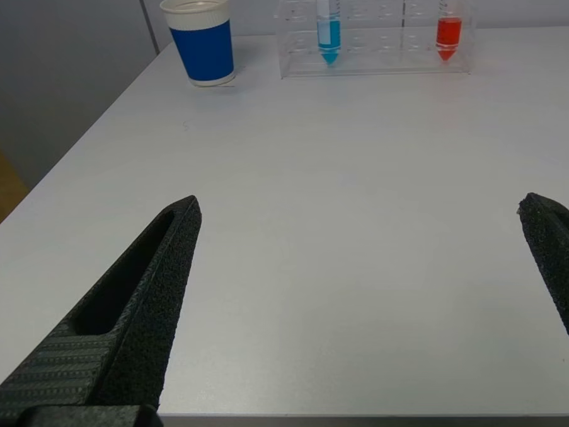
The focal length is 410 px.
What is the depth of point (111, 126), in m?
0.450
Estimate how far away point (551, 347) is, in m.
0.231
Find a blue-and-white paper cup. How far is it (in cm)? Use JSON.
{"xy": [198, 14], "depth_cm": 44.7}
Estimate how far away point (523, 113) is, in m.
0.429
